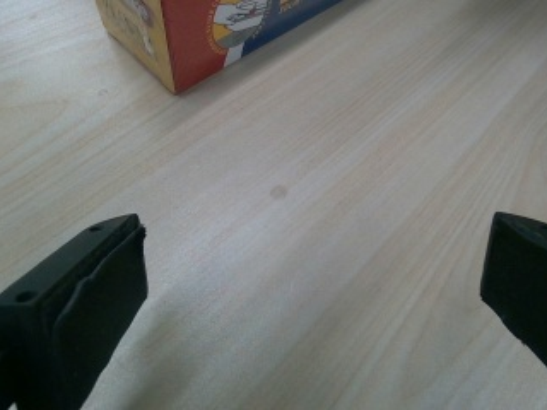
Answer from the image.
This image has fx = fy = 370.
the box at (197, 40) depth estimate	0.146 meters.
more remote of point (149, 69) and point (460, 281)	Point (149, 69).
point (395, 292) z-depth	0.134 meters.
